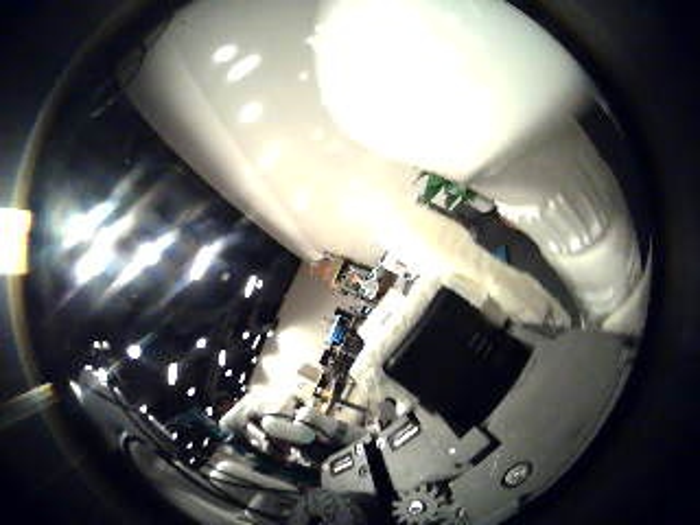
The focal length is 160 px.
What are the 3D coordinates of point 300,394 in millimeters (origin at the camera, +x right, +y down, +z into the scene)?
(-1582, 4460, 4332)

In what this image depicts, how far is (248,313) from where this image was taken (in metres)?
4.233

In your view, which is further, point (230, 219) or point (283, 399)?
point (283, 399)

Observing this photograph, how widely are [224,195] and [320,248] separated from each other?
7.459 ft

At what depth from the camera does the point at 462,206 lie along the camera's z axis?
1.834 feet

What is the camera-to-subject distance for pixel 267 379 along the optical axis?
181.22 inches

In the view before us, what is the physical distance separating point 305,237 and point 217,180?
1785 millimetres

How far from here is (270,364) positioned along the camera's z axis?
4852 millimetres

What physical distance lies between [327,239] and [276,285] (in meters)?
3.799

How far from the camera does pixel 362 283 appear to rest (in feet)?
5.595

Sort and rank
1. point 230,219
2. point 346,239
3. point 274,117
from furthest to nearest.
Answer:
1. point 230,219
2. point 346,239
3. point 274,117

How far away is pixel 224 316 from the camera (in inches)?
134.29

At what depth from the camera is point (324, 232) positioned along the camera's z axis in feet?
6.794

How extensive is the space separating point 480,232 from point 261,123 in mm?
1198

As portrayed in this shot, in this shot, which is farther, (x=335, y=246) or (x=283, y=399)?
(x=283, y=399)

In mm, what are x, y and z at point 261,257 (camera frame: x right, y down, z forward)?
(-2441, -72, 4284)

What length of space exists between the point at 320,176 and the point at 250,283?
3.959m

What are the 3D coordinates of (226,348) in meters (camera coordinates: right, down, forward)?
(-3.434, 2.509, 3.572)

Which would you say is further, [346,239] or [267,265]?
[267,265]

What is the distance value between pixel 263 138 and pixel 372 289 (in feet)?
5.238

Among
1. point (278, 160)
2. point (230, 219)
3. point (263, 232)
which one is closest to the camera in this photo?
point (278, 160)

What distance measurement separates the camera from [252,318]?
14.596 ft

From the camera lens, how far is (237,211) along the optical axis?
10.275 feet
